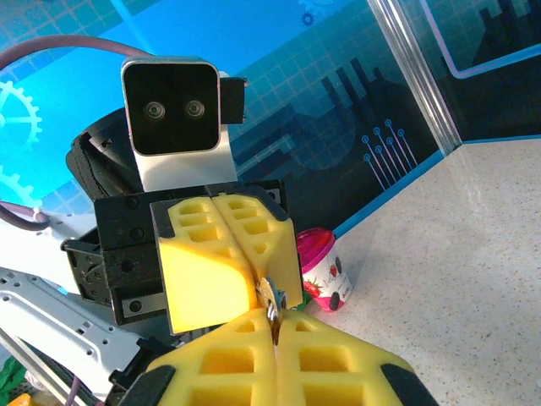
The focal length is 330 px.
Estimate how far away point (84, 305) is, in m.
0.391
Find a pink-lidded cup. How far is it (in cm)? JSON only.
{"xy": [327, 283], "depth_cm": 49.0}
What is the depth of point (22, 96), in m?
0.605
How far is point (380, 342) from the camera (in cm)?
40.3
